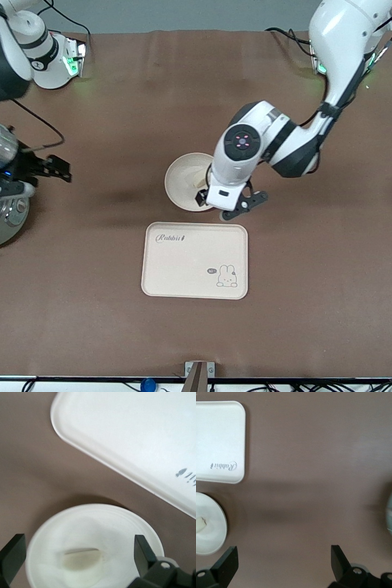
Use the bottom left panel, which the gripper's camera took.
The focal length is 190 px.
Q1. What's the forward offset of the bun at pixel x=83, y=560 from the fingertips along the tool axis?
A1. 10.7cm

